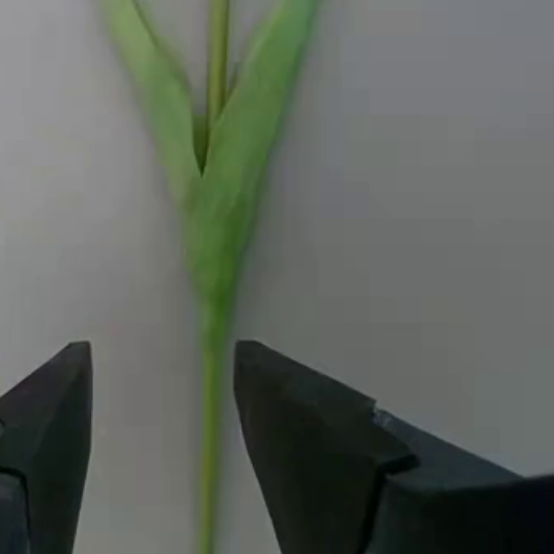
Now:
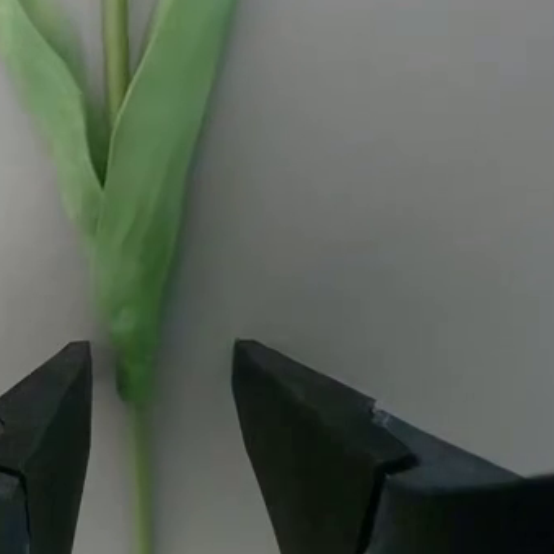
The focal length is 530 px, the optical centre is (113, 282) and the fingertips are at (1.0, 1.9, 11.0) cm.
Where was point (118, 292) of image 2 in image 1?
[205, 253]
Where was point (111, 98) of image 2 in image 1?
[211, 112]
